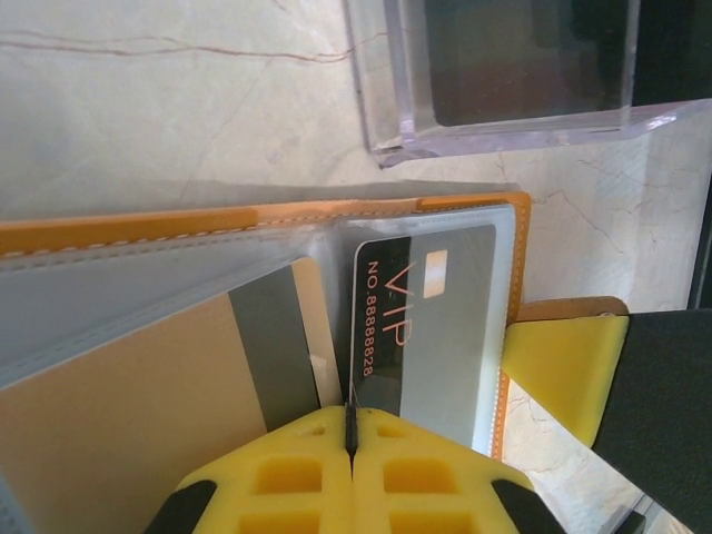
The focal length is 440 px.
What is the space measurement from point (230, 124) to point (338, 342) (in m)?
0.048

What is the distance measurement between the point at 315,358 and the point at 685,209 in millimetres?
324

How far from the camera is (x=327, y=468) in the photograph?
0.066 m

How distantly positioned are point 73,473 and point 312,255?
5.2 centimetres

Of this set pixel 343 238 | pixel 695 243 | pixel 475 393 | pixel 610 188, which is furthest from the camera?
pixel 695 243

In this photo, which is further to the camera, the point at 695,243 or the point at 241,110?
the point at 695,243

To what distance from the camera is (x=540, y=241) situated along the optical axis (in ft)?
0.530

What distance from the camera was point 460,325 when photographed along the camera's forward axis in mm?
116

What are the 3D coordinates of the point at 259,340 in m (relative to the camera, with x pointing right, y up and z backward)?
(-0.016, -0.013, -0.078)

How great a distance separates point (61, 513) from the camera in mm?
61

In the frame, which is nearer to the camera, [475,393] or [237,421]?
[237,421]

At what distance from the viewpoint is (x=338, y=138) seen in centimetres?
9.1

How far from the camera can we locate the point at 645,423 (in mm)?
106

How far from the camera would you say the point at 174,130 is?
70 mm

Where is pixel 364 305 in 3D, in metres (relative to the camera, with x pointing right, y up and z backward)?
(0.003, -0.007, -0.088)

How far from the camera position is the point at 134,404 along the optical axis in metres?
0.066

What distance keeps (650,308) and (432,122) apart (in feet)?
0.849

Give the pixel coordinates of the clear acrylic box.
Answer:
(501, 78)
